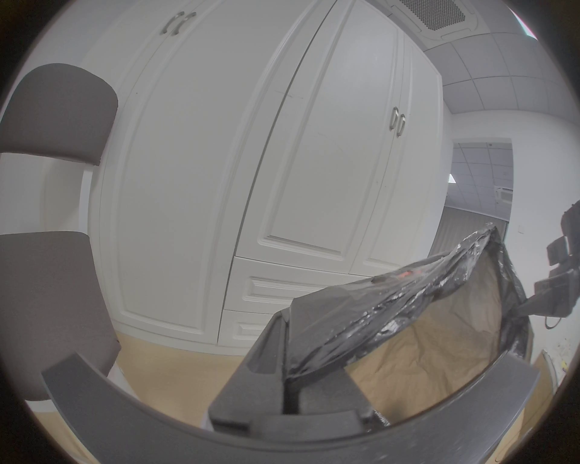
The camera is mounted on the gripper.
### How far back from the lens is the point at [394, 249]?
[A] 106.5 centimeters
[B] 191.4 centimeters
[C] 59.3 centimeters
[C]

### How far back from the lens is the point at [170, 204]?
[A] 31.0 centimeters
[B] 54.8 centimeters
[A]

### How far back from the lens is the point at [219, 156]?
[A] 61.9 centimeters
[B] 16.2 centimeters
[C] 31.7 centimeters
[C]

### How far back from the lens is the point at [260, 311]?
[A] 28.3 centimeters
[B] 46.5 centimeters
[B]

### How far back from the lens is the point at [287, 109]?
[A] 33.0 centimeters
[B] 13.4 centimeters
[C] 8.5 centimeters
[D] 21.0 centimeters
[A]

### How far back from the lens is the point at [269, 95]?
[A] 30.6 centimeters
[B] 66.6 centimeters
[A]

